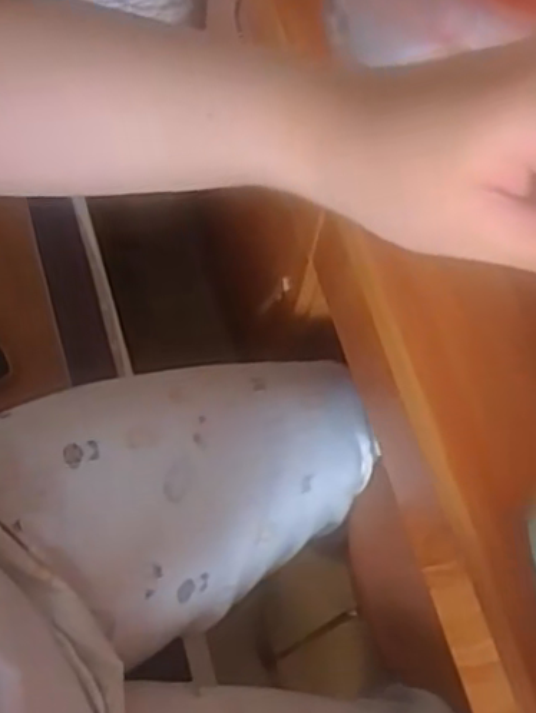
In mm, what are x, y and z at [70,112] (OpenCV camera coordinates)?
(-85, -104, 363)

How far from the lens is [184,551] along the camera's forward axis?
58.8cm

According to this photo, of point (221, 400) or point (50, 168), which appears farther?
point (221, 400)

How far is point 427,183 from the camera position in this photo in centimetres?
28.8

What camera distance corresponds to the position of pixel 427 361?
17.04 inches

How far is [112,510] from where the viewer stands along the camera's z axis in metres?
0.568

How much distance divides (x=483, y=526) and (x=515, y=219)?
181 millimetres

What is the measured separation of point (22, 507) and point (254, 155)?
326 mm

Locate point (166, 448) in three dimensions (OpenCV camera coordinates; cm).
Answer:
(-7.4, 6.7, 59.8)

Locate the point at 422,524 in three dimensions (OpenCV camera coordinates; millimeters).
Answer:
(101, 111, 546)

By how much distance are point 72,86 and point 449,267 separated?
0.192m

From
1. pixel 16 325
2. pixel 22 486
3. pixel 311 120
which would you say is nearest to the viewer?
pixel 311 120

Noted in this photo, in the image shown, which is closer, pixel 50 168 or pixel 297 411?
pixel 50 168

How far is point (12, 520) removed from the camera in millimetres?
541

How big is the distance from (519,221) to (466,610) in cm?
29.4

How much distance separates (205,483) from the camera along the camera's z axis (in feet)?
1.972

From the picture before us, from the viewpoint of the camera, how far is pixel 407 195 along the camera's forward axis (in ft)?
0.964

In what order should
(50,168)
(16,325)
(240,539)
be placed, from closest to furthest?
(50,168) → (240,539) → (16,325)

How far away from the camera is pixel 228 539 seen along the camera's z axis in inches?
23.87

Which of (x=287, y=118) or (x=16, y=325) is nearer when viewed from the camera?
(x=287, y=118)

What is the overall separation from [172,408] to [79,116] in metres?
0.291

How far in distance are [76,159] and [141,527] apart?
0.284 metres

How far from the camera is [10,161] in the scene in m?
0.393
